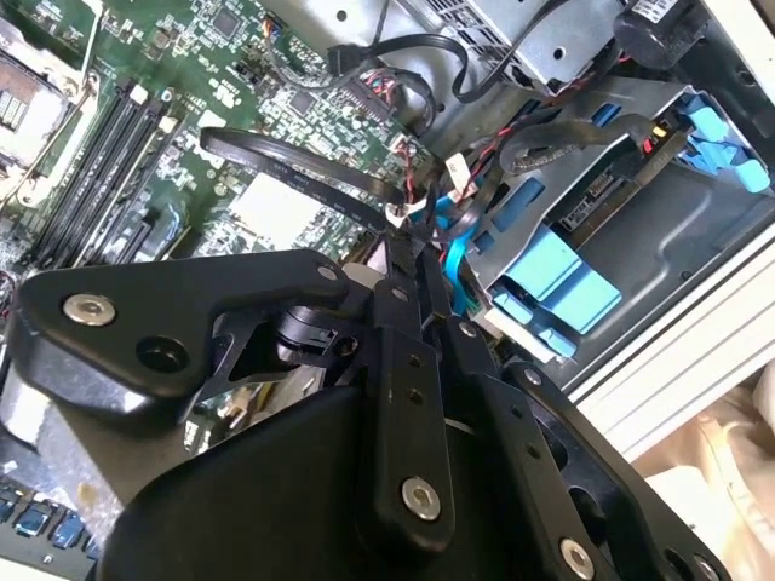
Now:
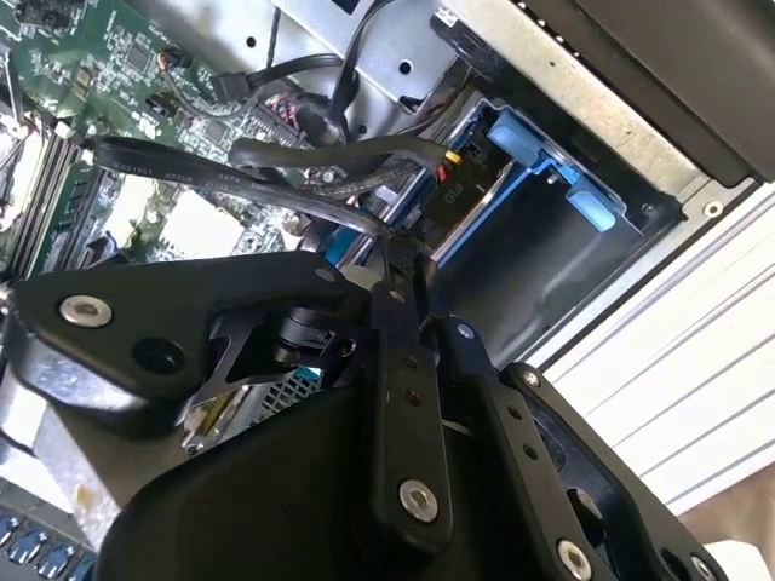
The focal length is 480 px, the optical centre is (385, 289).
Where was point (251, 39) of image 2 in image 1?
[341, 12]
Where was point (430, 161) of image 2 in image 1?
[641, 134]
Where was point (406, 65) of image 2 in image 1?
[559, 52]
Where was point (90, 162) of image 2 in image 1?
[165, 131]
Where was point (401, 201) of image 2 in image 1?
[589, 169]
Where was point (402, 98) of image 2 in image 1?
[551, 80]
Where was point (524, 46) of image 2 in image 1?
[751, 43]
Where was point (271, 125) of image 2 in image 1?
[364, 99]
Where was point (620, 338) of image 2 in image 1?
hidden
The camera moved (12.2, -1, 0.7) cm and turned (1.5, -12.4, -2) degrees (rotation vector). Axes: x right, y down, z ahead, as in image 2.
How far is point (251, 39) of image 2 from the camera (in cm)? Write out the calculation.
Same point in image 1: (341, 12)
Lens distortion: small
Without the rotation = (341, 12) rotated by (-1.5, 12.4, 2) degrees = (455, 27)
Shift in x = 455 − 251 = 204 px
Pixels from centre = 455 − 385 = 70 px
Depth = (focal length × move right − pixels from centre × move ahead) / shift = (480 × 12.2 − 70 × 0.7) / 204 = (5856 − 49) / 204 = 5807 / 204 = 28.5 cm
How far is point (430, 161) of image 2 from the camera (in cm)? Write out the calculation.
Same point in image 1: (641, 134)
Lens distortion: small
Without the rotation = (641, 134) rotated by (-1.5, 12.4, 2) degrees = (798, 137)
Shift in x = 798 − 430 = 368 px
Pixels from centre = 798 − 385 = 413 px
Depth = (focal length × move right − pixels from centre × move ahead) / shift = (480 × 12.2 − 413 × 0.7) / 368 = (5856 − 289.1) / 368 = 5566.9 / 368 = 15.1 cm
